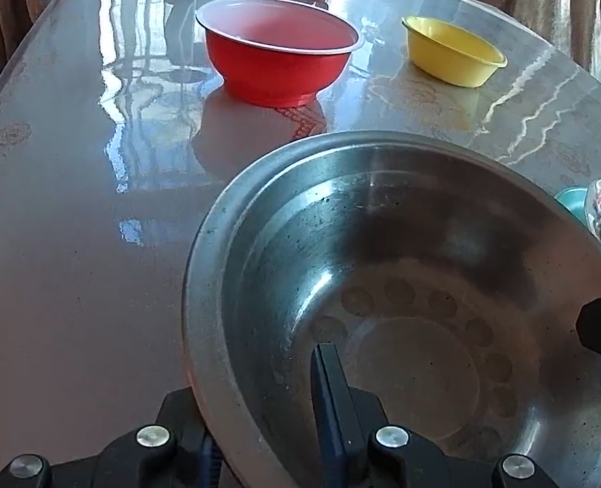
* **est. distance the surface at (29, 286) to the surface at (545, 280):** 226 mm
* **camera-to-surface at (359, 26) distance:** 450 mm
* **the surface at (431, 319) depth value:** 176 mm
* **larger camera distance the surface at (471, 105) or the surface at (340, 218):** the surface at (471, 105)
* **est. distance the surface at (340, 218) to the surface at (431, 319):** 60 mm
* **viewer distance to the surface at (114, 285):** 160 mm
